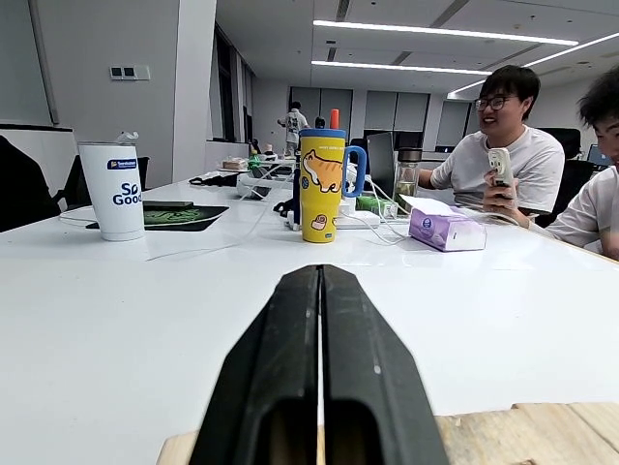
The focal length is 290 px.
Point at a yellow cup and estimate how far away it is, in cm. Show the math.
Pixel: (323, 152)
Opposite edges: (333, 130), (333, 239)
Apparent size = 239 - 130 = 109 px
Physical size: about 19.9 cm
Depth = focal length * physical size / apparent size = 290 * 19.9 / 109 = 52.9 cm
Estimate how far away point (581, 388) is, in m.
0.226
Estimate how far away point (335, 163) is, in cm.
52.3
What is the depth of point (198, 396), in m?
0.204
